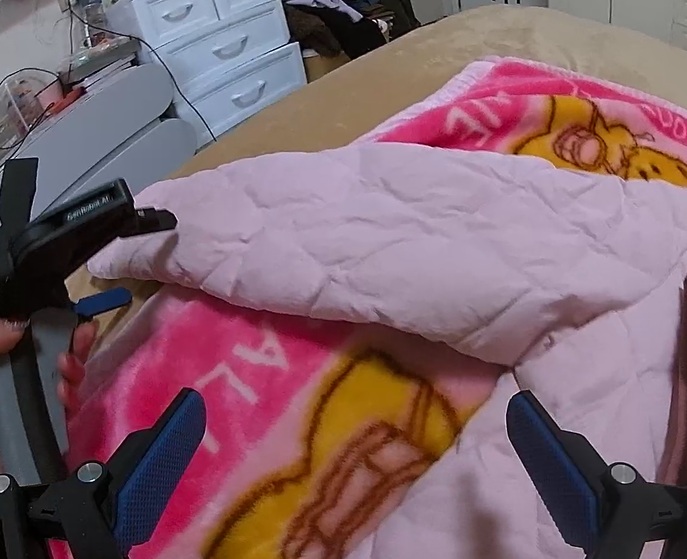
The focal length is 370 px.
### What's the depth to the surface at [116, 305] in centimetres?
28.5

### I want to know how far the surface at [335, 435] is from the camera. [centimetres]
19.0

### Which sits in front relative to the camera, the surface at [642, 459] or the cartoon blanket seen at [250, 365]?
surface at [642, 459]

### Estimate the camera's range to the surface at [490, 362]. [centimetres]
19.2

